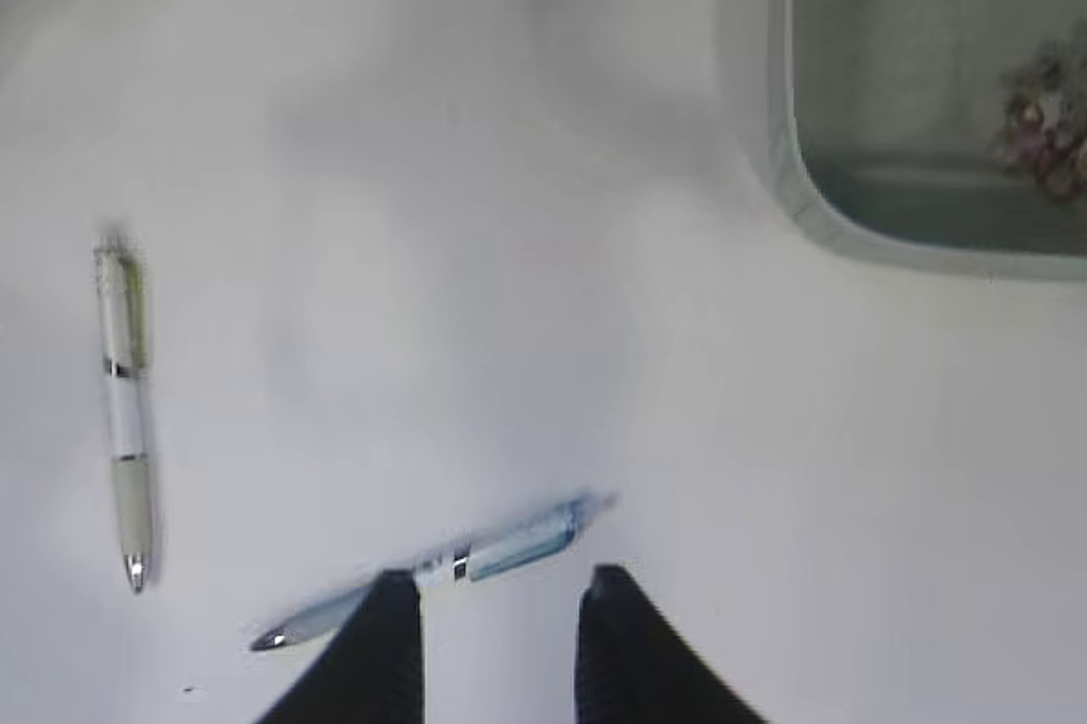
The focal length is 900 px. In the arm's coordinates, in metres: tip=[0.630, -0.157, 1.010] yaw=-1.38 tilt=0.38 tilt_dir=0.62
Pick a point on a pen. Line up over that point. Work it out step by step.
Pen: pixel (120, 274)
Where the gripper would land: (581, 426)
Offset right in the picture ≈ -0.183 m
Offset up in the picture ≈ 0.059 m
Picture right, in the arm's axes = (cos(yaw), sin(yaw)) = (cos(-1.38), sin(-1.38)) = (0.190, -0.982)
Picture up, in the arm's axes = (-sin(yaw), cos(yaw)) = (0.982, 0.190)
Move = offset right · picture right + offset up · picture up = -0.183 · (0.190, -0.982) + 0.059 · (0.982, 0.190) = (0.023, 0.191) m
New position = tip + move = (0.630, -0.157) + (0.023, 0.191) = (0.653, 0.034) m
Distance to move = √(0.023² + 0.191²) = 0.192 m
Lined up before the move (within 0.02 m)? 0.192 ≥ 0.02, so no
